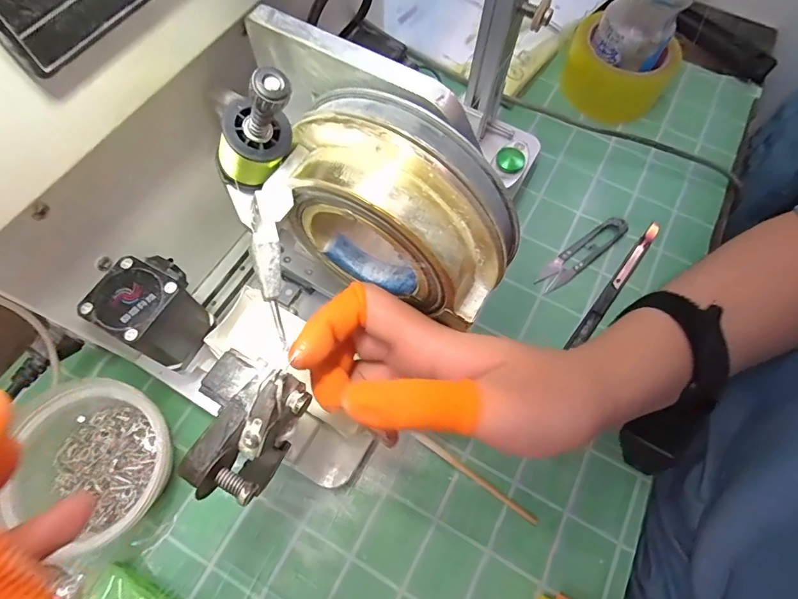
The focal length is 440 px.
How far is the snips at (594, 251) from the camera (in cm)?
37.6
